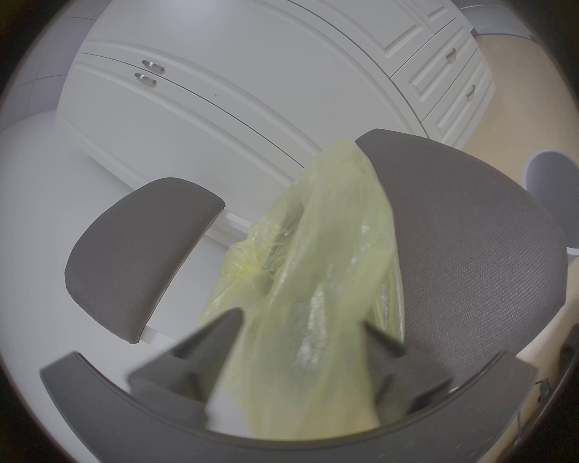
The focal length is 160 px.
sensor-to-point at (x=152, y=247) distance: 22.1 cm.
measured depth of the point at (x=161, y=262): 21.8 cm.
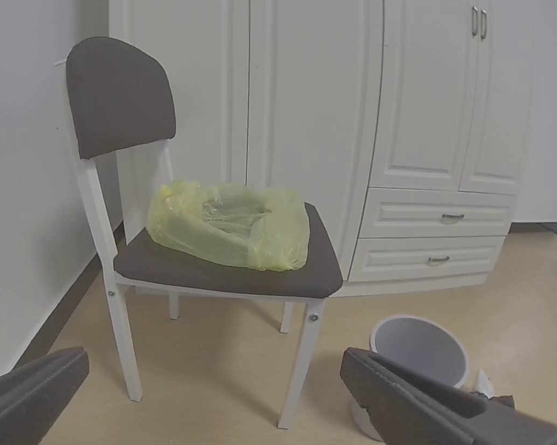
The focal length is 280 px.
sensor-to-point at (x=392, y=34) distance: 74.0 cm.
measured depth of the point at (x=460, y=300): 112.8 cm.
